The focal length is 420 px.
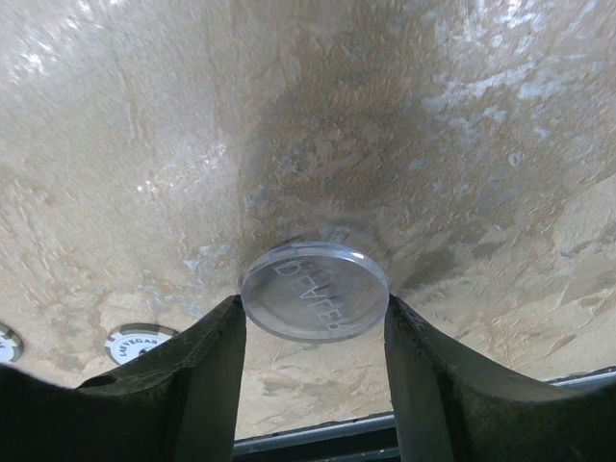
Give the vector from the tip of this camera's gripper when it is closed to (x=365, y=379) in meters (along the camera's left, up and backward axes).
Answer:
(-0.024, -0.042, -0.046)

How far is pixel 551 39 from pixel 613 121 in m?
0.030

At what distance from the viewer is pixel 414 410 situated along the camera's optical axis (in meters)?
0.093

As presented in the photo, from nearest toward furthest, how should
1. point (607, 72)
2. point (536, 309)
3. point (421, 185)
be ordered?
point (607, 72) → point (421, 185) → point (536, 309)

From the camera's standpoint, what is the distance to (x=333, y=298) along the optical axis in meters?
0.142

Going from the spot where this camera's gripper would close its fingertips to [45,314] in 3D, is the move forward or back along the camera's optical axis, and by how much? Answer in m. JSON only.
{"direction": "forward", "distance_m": 0.022}

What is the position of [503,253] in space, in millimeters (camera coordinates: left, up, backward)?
(-65, -7, -135)

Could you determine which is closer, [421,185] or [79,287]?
[421,185]

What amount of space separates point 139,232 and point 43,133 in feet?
0.127

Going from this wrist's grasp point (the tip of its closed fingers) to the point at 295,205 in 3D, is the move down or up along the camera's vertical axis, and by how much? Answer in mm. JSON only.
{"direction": "up", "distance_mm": 36}

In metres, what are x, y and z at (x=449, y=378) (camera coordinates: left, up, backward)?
(-0.026, -0.027, -0.075)

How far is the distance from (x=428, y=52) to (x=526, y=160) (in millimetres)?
42

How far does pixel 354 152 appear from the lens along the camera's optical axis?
0.113 metres

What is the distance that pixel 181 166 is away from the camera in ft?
0.389

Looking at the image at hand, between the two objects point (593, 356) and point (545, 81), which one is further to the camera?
point (593, 356)

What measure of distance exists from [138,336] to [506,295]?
14.5 centimetres

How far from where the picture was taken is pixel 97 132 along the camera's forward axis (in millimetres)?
113

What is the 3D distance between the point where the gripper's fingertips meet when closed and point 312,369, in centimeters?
5.4

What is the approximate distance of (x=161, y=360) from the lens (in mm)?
87

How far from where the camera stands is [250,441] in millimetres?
249

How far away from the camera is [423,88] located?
10.0 centimetres

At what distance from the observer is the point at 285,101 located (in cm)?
10.4

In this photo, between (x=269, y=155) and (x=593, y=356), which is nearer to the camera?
(x=269, y=155)

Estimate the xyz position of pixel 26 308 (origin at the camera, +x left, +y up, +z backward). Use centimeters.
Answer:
(11.2, -3.1, -16.8)

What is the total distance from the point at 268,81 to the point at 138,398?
0.075 meters

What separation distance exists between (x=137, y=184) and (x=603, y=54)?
0.406 ft

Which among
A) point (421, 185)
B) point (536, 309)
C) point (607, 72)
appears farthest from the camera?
point (536, 309)
